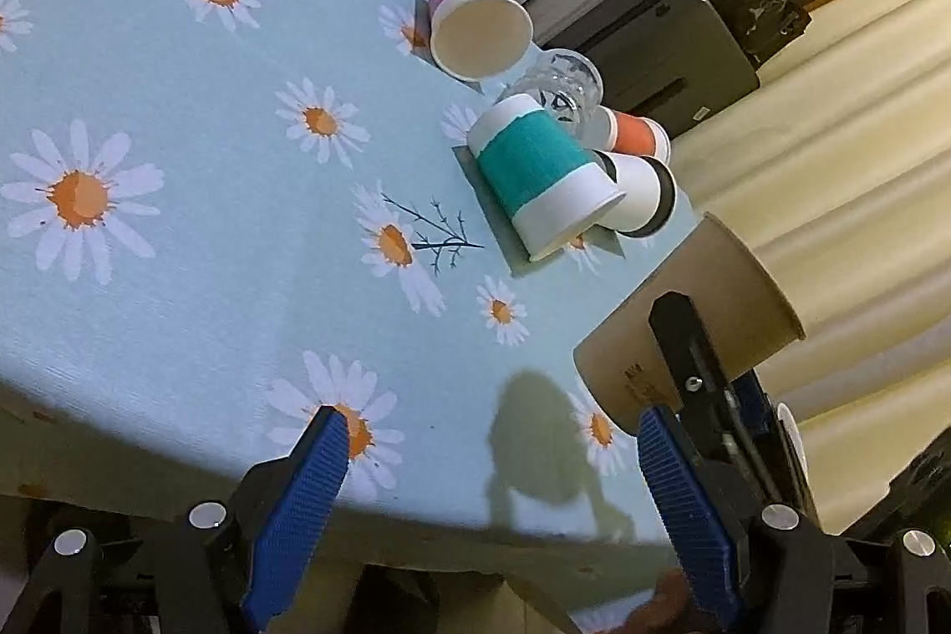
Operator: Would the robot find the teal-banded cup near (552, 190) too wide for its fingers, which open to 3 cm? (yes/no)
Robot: Yes
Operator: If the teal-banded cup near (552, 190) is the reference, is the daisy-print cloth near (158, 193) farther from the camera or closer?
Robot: Closer
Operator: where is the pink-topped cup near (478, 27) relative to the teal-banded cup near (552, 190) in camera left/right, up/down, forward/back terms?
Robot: Left: 4.6 cm, up: 12.8 cm, forward: 4.2 cm
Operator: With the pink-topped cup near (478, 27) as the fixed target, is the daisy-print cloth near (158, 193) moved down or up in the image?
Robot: Up
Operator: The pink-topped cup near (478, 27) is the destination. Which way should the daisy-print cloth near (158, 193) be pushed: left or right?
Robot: Right
